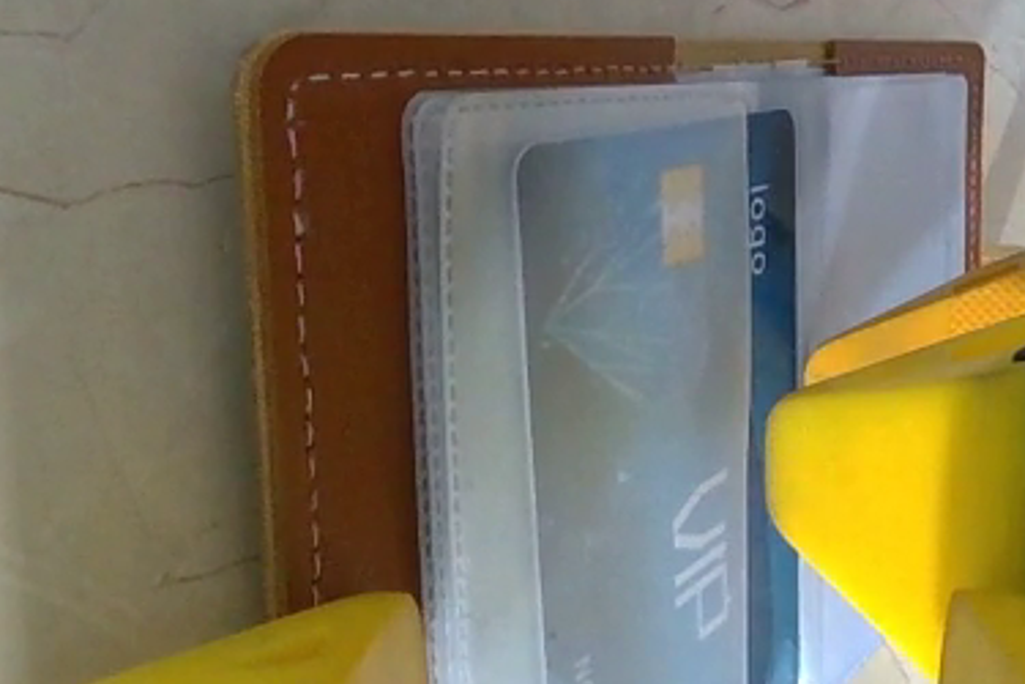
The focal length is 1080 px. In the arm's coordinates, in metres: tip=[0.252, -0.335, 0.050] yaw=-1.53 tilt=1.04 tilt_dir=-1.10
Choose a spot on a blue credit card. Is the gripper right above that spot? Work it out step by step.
Blue credit card: at (772, 129)
Spot straight below the gripper: (492, 596)
Offset right in the picture ≈ 0.051 m
Offset up in the picture ≈ 0.046 m
Picture right, in the arm's axes = (cos(yaw), sin(yaw)) = (cos(-1.53), sin(-1.53)) = (0.041, -0.999)
Picture up, in the arm's axes = (-sin(yaw), cos(yaw)) = (0.999, 0.041)
Move = offset right × picture right + offset up × picture up = 0.051 × (0.041, -0.999) + 0.046 × (0.999, 0.041) = (0.048, -0.049) m
Goal = tip + move = (0.252, -0.335) + (0.048, -0.049) = (0.300, -0.384) m
Distance to move = √(0.048² + (-0.049)²) = 0.069 m
Lined up (within 0.02 m)? 0.069 ≥ 0.02, so no
